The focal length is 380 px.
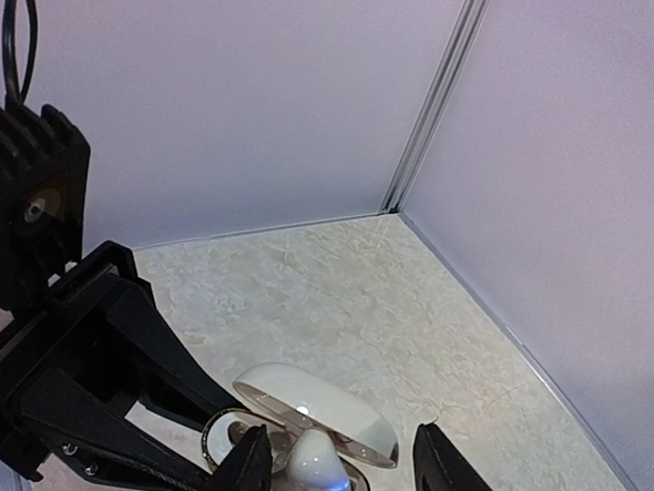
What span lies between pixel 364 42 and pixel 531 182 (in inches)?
13.84

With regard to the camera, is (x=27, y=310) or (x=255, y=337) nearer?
(x=27, y=310)

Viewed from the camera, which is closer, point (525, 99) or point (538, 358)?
point (525, 99)

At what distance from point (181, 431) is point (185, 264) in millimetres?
255

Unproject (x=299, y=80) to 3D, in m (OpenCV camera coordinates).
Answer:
(-0.042, -0.248, 0.531)

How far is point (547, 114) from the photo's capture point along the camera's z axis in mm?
503

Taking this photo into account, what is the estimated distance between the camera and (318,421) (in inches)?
3.62

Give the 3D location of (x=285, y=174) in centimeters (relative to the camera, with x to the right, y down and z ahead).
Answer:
(-7.2, -12.2, 64.4)

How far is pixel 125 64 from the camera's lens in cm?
38.6

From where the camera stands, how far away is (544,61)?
48.2cm

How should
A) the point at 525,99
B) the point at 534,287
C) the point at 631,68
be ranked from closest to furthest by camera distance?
the point at 631,68 → the point at 525,99 → the point at 534,287

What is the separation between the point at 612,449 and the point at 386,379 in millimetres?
436

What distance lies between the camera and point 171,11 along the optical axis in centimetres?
37.2

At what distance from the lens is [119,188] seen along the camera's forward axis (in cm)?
49.0

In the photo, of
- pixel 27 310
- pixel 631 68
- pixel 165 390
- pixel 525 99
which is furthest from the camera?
pixel 525 99

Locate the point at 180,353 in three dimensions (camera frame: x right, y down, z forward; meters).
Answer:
(-0.051, 0.037, 0.122)

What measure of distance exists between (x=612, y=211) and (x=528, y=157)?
167 mm

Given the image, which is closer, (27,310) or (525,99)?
(27,310)

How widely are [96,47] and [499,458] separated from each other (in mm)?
723

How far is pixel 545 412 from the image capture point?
1.568 ft

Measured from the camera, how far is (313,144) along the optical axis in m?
0.629

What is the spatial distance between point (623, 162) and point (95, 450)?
2.013 feet

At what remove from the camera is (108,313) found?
117 mm
